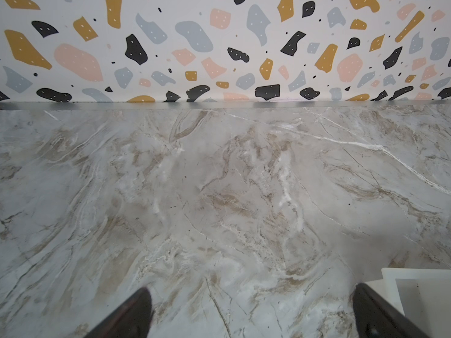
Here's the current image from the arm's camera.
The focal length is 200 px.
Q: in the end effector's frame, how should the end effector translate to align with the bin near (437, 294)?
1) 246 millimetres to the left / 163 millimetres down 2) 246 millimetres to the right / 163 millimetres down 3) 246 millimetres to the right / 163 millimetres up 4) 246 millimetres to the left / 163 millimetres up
2) 246 millimetres to the right / 163 millimetres down

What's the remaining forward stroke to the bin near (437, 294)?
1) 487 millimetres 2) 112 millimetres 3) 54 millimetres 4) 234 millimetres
2) 112 millimetres

